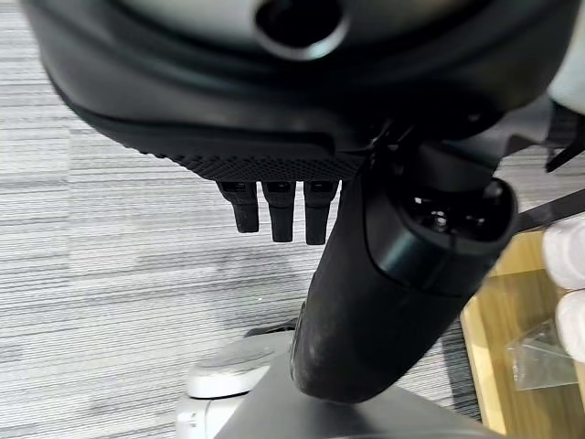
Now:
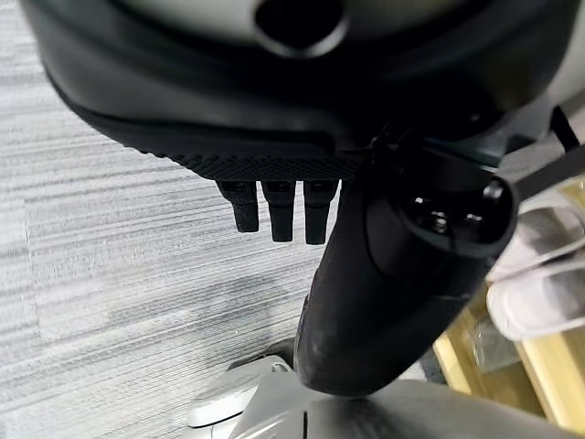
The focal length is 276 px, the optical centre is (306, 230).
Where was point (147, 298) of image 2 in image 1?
[177, 249]
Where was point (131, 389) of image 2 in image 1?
[148, 335]
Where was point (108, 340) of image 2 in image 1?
[133, 283]
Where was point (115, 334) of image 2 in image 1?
[141, 278]
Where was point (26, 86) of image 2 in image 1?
hidden
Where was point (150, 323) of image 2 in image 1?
[176, 274]
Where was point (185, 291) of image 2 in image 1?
[215, 248]
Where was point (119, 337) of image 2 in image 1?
[144, 282]
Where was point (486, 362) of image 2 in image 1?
[528, 383]
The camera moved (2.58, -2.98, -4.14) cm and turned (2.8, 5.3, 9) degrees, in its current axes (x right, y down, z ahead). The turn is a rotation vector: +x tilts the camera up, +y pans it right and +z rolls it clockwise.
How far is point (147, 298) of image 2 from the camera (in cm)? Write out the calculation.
Same point in image 1: (177, 249)
Lens distortion: small
Without the rotation = (177, 249) rotated by (-2.8, -5.3, -9) degrees = (150, 287)
Disparity in y = 287 − 298 = -11 px
Pixels from centre = 287 − 230 = 57 px
Depth = (focal length × move down − pixels from centre × move ahead) ÷ disparity = (276 × (-2.98) − 57 × (-4.14)) ÷ (-11) = (-822.48 − (-235.98)) ÷ (-11) = -586.5 ÷ (-11) = 53.3 cm
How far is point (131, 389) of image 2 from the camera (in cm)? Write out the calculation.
Same point in image 1: (148, 335)
Lens distortion: small
Without the rotation = (148, 335) rotated by (-2.8, -5.3, -9) degrees = (130, 385)
Disparity in y = 385 − 389 = -4 px, too small to triangulate
Estimated depth ≈ 47.6 cm
